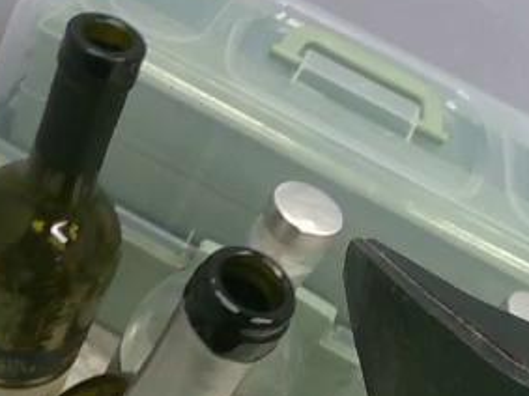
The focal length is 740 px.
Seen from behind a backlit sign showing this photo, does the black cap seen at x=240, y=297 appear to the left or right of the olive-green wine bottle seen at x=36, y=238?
left
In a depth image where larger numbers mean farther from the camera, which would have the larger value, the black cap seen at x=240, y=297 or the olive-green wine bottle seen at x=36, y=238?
the olive-green wine bottle
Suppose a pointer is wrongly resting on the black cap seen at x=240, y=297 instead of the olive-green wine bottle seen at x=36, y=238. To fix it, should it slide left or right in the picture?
left
